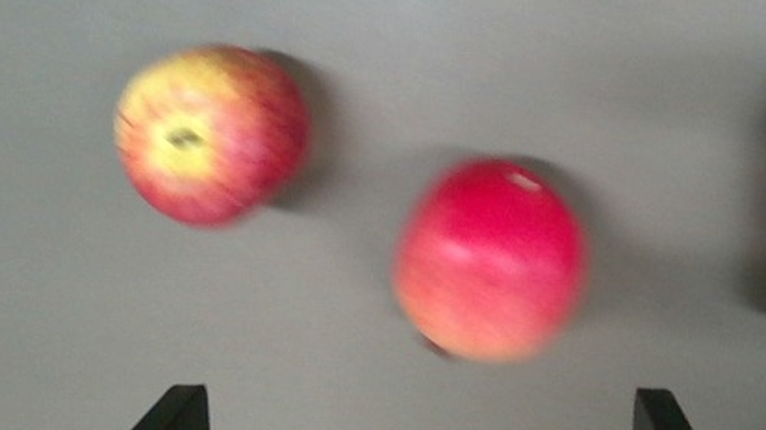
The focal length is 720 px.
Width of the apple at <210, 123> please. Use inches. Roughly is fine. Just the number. 3
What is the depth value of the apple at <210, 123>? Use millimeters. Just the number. 276
